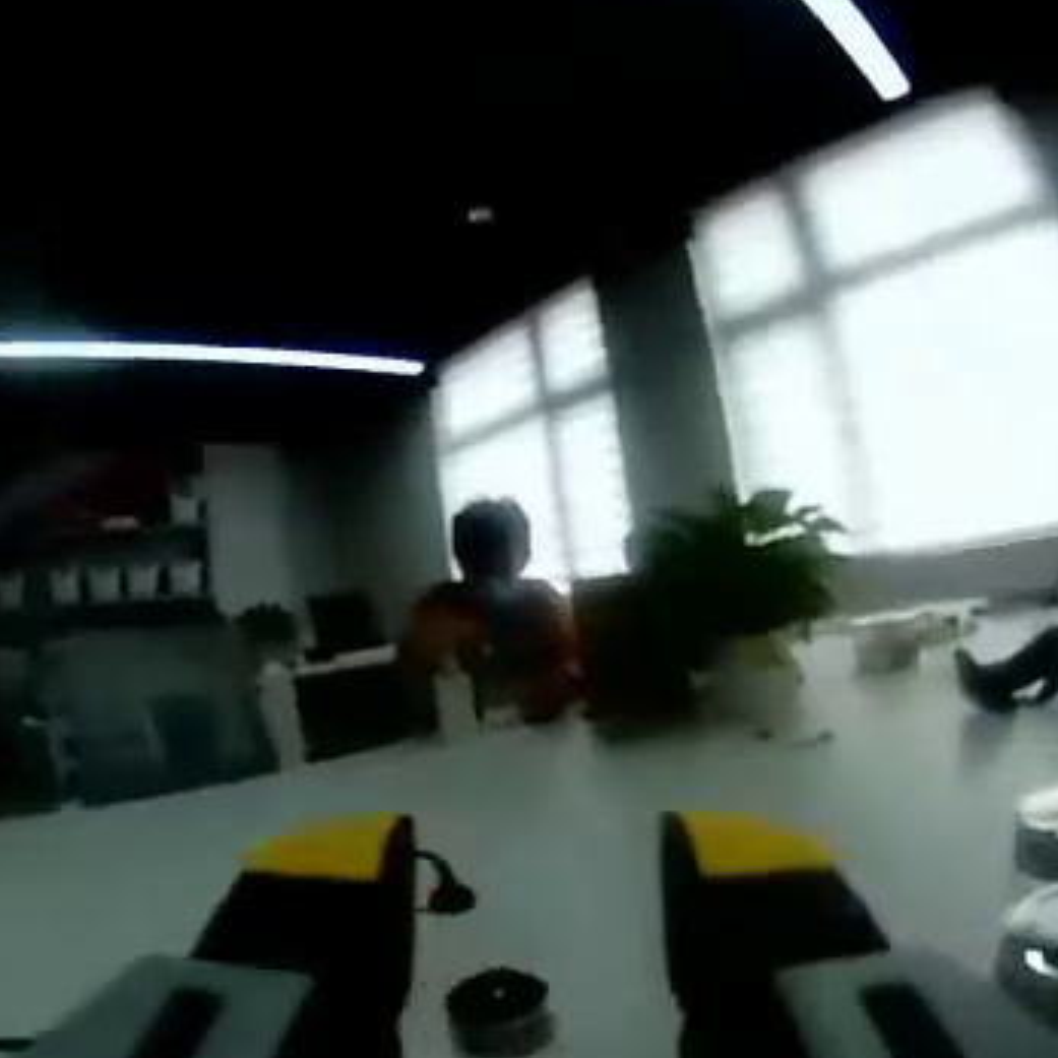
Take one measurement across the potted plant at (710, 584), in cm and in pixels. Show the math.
True size ≈ 30.8 cm
Edge pixels: (641, 558), (809, 623)
Apparent size = √((809 − 641)² + (623 − 558)²) = 180 px
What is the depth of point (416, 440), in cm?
518.6
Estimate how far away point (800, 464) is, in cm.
268.5
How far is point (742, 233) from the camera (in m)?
2.783
